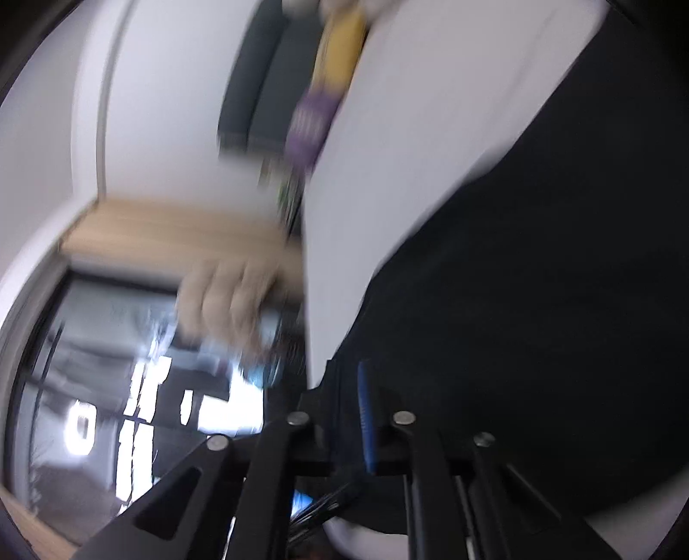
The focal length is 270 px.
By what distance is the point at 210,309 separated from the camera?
129.7cm

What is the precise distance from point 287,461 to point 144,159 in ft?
8.23

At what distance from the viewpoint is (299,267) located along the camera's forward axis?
77.68 inches

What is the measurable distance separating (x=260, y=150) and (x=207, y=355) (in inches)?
74.01

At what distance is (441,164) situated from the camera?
221 mm

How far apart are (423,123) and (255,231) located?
2060 mm

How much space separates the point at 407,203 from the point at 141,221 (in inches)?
84.93

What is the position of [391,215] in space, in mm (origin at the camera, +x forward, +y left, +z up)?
(307, -59, 100)

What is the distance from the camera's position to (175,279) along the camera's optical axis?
1542mm

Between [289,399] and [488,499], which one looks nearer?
[488,499]

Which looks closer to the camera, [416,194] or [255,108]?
[416,194]

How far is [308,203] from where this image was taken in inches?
38.28

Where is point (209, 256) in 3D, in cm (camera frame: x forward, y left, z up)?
(167.3, 94.5, 29.2)

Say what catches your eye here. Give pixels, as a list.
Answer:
- black jeans (538, 280)

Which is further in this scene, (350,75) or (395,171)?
(350,75)

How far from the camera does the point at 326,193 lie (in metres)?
0.69

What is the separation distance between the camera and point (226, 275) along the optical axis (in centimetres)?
142.9

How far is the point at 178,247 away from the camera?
1.59m
